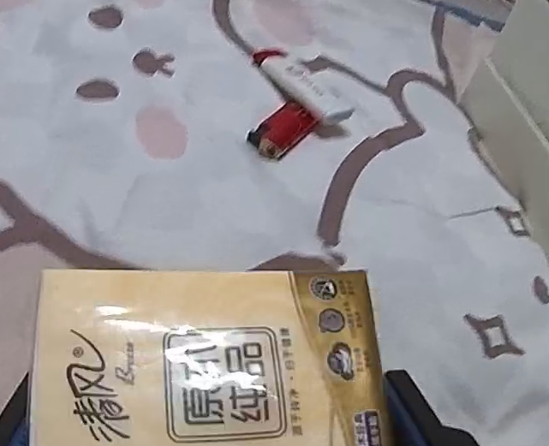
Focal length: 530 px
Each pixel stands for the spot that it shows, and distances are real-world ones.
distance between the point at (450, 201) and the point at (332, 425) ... 236 mm
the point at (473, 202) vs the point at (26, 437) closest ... the point at (26, 437)
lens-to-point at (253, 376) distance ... 98 mm
